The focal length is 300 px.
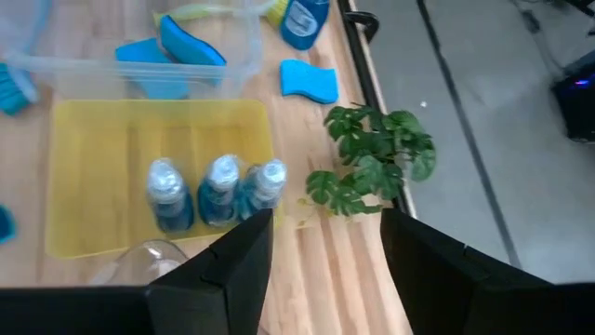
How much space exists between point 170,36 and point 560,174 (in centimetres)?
247.6

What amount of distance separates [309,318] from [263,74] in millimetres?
400

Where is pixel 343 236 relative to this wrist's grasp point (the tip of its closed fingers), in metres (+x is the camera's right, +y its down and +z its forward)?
(0.053, 0.091, 0.368)

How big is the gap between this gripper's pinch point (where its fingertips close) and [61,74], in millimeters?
335

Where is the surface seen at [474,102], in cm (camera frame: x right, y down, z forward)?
(112.8, -42.9, 197.4)

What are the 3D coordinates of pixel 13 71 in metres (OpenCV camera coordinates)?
(-0.367, -0.122, 0.377)

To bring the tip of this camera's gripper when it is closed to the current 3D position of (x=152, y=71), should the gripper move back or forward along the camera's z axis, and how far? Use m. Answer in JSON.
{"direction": "forward", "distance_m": 0.205}

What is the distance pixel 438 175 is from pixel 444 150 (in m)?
0.180

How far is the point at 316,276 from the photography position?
1.456ft

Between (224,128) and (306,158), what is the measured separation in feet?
0.459

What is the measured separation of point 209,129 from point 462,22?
95.87 inches

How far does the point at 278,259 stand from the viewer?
43.4 cm

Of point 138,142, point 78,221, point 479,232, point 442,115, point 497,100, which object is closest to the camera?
point 78,221

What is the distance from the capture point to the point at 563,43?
2557 mm

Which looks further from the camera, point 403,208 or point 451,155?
point 451,155

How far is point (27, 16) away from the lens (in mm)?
423

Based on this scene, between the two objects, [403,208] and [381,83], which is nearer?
[403,208]

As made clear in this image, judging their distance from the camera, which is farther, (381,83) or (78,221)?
(381,83)

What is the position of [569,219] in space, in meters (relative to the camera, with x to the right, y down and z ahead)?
(1.673, 0.323, 1.875)

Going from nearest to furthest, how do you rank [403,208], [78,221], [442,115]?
[78,221] < [403,208] < [442,115]

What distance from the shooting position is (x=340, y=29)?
0.626 m

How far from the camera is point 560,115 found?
2223mm

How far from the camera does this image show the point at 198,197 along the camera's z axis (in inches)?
15.98

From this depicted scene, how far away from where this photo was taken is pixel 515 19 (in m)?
2.471

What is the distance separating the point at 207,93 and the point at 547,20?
132.08 inches

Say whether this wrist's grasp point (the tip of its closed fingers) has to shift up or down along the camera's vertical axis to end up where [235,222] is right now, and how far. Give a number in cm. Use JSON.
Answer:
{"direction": "down", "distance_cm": 5.4}

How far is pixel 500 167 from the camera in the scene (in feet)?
6.064
